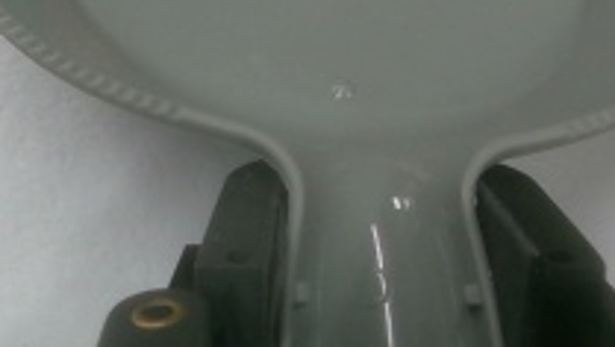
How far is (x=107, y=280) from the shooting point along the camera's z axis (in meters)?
0.133

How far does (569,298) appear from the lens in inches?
2.87

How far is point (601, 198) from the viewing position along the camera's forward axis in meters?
0.153

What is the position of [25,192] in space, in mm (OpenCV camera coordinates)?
(-62, 4, 139)

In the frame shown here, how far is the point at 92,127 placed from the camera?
0.147 m

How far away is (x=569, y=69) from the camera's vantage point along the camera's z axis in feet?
0.463

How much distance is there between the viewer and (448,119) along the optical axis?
0.128m

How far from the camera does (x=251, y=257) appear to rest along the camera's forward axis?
2.97 inches

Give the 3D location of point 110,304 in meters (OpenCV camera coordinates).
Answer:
(-0.041, 0.027, 0.131)

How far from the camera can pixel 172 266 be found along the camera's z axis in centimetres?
13.6

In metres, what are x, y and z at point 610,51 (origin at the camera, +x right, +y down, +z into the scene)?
(0.068, -0.027, 0.141)

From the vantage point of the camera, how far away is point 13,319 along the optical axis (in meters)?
0.128
